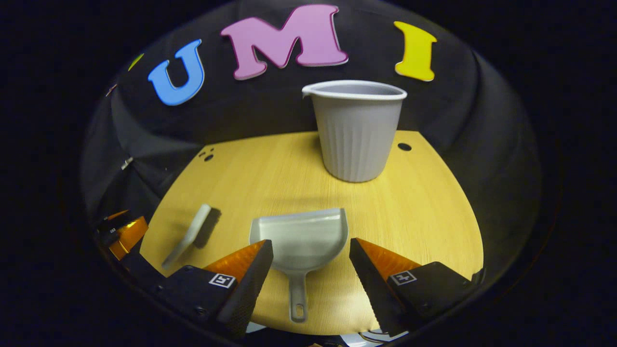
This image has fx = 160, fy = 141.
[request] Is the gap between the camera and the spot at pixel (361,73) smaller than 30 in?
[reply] Yep.
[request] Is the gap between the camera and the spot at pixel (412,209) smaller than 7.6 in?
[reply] Nope.
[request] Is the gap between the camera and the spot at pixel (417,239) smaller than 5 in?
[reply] Nope.
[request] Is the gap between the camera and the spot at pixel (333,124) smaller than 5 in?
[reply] Nope.
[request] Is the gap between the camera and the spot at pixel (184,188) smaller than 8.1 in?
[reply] Nope.
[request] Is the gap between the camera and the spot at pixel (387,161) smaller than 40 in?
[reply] Yep.
